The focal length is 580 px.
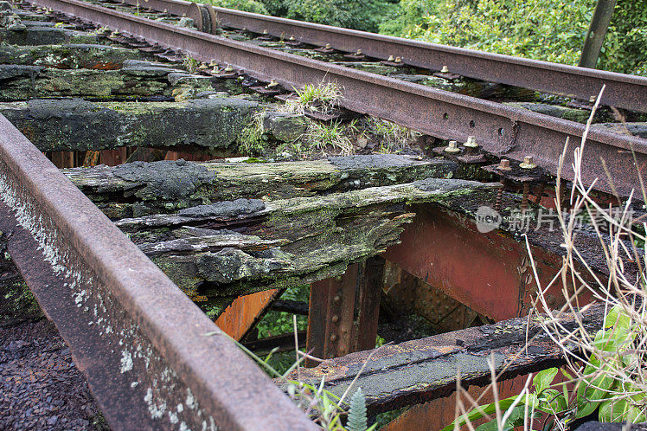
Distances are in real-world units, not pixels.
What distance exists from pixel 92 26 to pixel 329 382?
8.86 m

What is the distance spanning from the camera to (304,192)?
277 cm

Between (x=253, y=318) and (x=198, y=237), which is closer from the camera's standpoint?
(x=198, y=237)

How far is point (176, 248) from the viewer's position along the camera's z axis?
200 cm

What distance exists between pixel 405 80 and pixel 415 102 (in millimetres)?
1822

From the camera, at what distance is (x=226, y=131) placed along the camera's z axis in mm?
3861

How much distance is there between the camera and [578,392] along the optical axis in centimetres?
176

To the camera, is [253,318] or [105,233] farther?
[253,318]

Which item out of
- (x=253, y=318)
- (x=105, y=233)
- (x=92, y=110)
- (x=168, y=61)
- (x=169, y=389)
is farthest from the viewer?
(x=168, y=61)

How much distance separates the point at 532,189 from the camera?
3.08 m

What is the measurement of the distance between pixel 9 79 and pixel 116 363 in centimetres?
375

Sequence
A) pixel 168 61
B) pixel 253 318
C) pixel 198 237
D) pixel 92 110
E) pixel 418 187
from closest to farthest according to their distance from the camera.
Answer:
pixel 198 237 → pixel 418 187 → pixel 92 110 → pixel 253 318 → pixel 168 61

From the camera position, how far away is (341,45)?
7.69 metres

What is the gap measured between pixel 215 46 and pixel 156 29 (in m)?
1.67

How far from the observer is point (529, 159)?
3025mm

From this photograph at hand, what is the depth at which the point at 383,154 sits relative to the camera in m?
3.27

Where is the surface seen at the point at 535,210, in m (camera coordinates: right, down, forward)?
(1.04, -0.02, 2.85)

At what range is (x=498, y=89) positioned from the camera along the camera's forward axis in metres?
5.85

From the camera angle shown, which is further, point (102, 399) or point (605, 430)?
point (605, 430)

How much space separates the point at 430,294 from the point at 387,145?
2230 millimetres

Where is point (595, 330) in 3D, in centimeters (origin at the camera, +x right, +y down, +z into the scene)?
(98, 41, 209)

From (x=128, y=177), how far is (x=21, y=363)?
1000 millimetres

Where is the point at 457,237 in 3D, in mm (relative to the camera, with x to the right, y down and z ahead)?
(684, 113, 2970)
